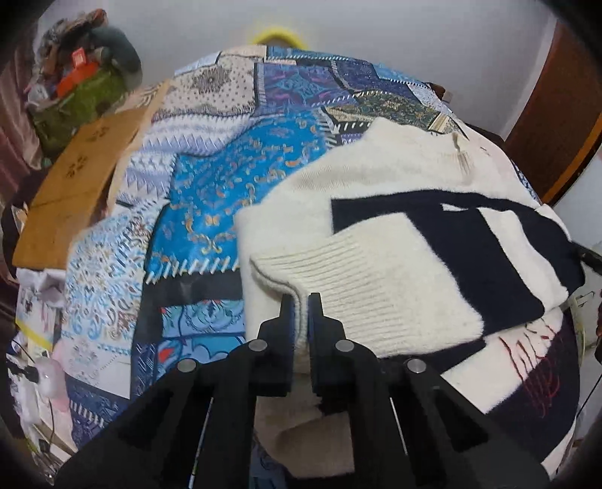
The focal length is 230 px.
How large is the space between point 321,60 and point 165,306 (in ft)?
2.247

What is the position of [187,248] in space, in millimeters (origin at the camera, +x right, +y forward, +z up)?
(-105, 194, -5)

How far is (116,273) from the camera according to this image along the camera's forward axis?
7.42 inches

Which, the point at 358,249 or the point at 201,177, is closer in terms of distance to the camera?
the point at 358,249

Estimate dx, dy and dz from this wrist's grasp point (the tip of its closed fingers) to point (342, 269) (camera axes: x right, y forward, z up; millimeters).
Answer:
(24, 2, 19)

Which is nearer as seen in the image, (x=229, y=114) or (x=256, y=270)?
(x=256, y=270)

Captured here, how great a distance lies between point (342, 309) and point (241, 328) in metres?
0.079

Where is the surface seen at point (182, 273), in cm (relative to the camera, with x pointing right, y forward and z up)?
(-10.7, 18.7, -2.7)

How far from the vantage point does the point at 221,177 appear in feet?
0.961

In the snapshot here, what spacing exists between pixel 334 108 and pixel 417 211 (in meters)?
0.253

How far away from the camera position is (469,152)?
0.744ft

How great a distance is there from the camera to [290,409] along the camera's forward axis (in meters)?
0.087

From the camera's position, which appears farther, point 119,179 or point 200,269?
point 119,179

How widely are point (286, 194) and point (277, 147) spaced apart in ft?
0.307

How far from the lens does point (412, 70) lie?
1114 mm

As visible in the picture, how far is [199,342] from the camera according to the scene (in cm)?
15.1

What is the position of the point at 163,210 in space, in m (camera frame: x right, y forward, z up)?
(-0.168, 0.244, 0.040)

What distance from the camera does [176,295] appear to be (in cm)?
18.0

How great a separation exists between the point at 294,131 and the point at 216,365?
0.276 m

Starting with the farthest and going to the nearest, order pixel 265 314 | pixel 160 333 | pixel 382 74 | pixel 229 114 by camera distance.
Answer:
1. pixel 382 74
2. pixel 229 114
3. pixel 160 333
4. pixel 265 314

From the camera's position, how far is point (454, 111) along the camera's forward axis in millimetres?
1373

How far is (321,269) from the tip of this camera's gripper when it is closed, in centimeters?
2.3

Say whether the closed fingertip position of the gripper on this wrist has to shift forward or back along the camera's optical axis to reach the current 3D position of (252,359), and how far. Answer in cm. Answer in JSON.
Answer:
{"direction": "back", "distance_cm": 6.0}

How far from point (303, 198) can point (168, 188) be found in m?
0.244

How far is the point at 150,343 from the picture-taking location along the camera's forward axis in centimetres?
16.2

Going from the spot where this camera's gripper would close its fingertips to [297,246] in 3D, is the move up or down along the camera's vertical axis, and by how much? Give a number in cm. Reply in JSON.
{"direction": "up", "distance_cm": 3.2}

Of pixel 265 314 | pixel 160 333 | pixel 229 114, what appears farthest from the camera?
pixel 229 114
